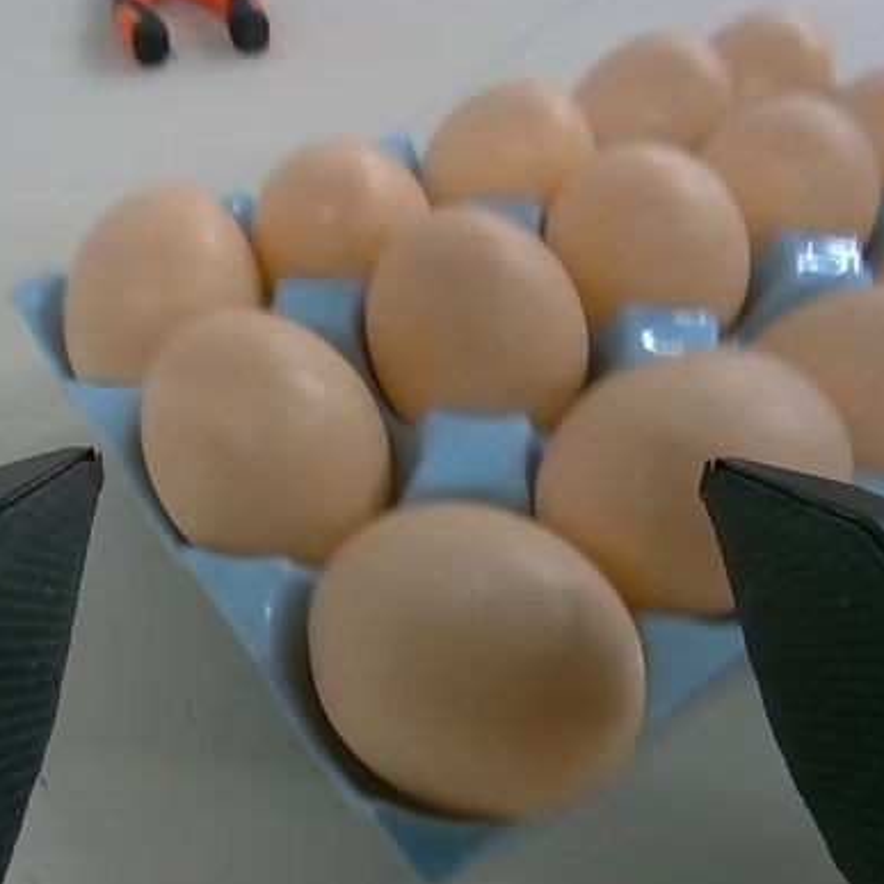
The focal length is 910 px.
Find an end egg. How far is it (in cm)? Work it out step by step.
Position in the image: (478, 654)
Opposite edges: (310, 630), (645, 689)
Apparent size = sqrt((645 - 310)^2 + (689 - 630)^2) = 340 px
Physical size ≈ 4.3 cm
Distance = focal length * physical size / apparent size = 910 * 4.3 / 340 = 11.5 cm
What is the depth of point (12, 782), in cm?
7.5
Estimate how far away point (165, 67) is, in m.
0.35
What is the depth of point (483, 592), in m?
0.11
